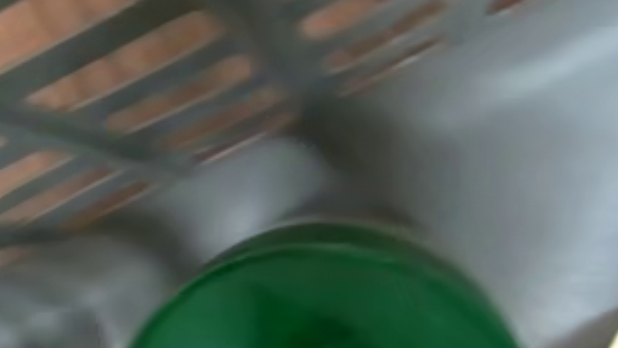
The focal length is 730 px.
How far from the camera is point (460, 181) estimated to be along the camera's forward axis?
0.182 m

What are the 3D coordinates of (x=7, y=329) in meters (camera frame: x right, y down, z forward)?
(-0.082, 0.042, 0.193)

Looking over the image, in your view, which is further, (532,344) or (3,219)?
(532,344)

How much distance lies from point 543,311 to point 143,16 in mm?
132

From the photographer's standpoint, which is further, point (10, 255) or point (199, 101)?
point (10, 255)

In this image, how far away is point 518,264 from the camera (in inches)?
7.11

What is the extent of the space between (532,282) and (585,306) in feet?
0.044

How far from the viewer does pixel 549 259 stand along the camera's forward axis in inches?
7.09

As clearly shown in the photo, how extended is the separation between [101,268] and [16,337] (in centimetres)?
3.2

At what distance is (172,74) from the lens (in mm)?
108

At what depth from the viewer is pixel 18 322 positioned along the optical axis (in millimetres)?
192

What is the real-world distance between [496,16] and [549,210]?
0.162ft

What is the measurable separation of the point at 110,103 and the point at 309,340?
4.6 centimetres

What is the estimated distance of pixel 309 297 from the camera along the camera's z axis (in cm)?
10.2

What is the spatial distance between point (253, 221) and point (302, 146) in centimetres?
2.3

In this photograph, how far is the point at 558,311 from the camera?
0.590 ft

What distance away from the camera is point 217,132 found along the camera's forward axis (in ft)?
0.500

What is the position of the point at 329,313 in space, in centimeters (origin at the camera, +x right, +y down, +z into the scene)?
(0.3, 1.9, 10.2)

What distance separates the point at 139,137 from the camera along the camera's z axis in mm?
130

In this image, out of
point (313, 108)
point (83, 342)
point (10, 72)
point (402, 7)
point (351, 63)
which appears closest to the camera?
point (10, 72)

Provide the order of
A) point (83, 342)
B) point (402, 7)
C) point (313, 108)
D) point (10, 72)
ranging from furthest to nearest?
1. point (83, 342)
2. point (313, 108)
3. point (402, 7)
4. point (10, 72)

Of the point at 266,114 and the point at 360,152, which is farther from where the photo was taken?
the point at 360,152

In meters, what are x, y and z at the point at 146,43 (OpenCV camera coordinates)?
(-0.021, -0.017, 0.092)
